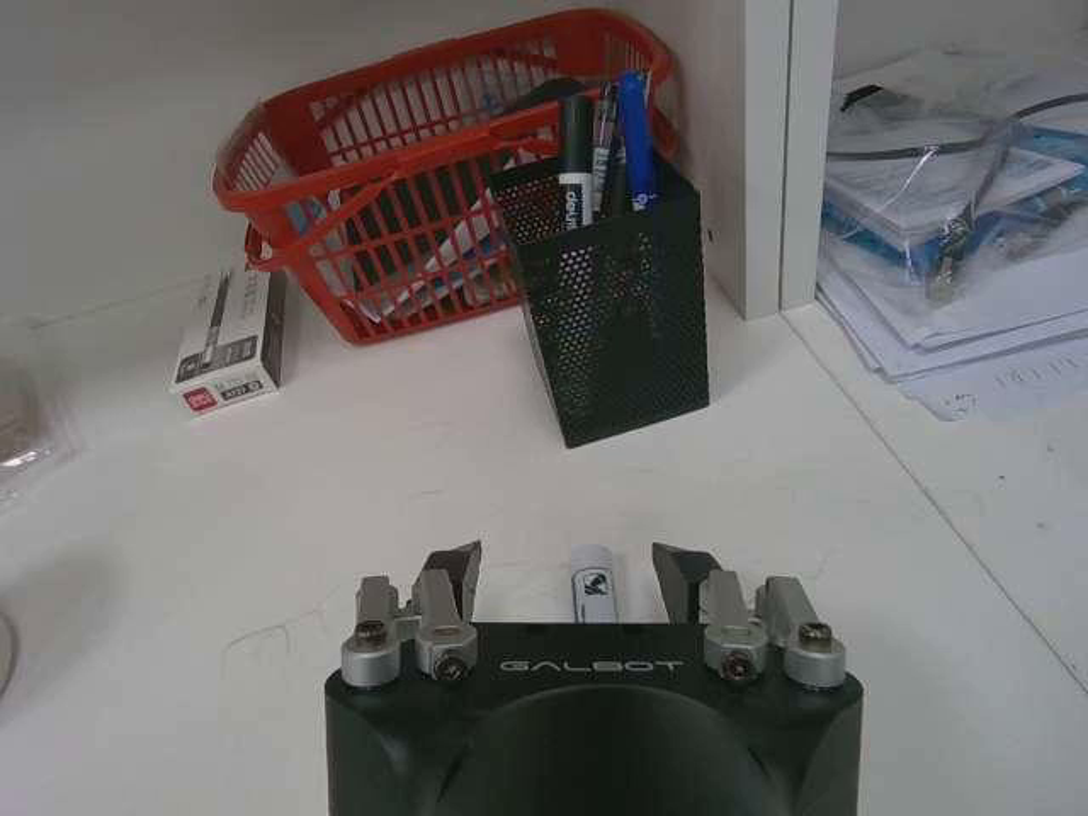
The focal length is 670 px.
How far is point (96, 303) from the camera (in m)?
0.537
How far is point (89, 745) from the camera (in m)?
0.259
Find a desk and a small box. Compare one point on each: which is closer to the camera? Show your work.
Desk: pixel (765, 510), depth ~ 27.1 cm
Small box: pixel (228, 334), depth ~ 42.0 cm
Depths: 27.1 < 42.0
Closer to the camera: desk
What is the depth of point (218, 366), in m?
0.395
